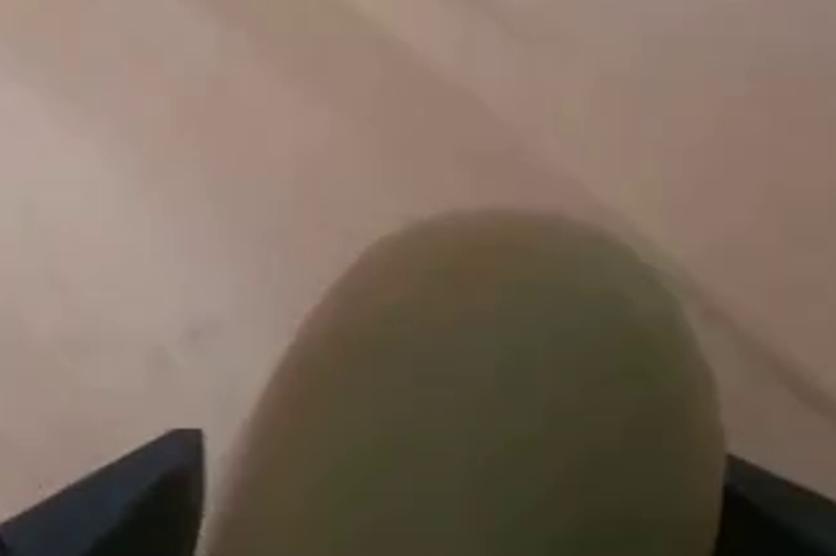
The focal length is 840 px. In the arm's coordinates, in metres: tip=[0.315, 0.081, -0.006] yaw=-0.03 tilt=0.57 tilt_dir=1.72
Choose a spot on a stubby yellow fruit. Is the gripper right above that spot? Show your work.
Stubby yellow fruit: pixel (460, 544)
Going straight down, the gripper lands at: (446, 462)
Gap right in the picture ≈ 0.002 m
Gap up in the picture ≈ -0.009 m
Picture right, in the arm's axes = (cos(yaw), sin(yaw)) = (cos(-0.03), sin(-0.03)) = (1.000, -0.030)
Picture up, in the arm's axes = (-sin(yaw), cos(yaw)) = (0.030, 1.000)
Move = gap right × picture right + gap up × picture up = 0.002 × (1.000, -0.030) + (-0.009) × (0.030, 1.000) = (0.002, -0.009) m
Target = tip + move = (0.315, 0.081) + (0.002, -0.009) = (0.317, 0.072) m
Distance to move = √(0.002² + (-0.009)²) = 0.009 m
Lined up (within 0.02 m)? 0.009 < 0.02, so yes
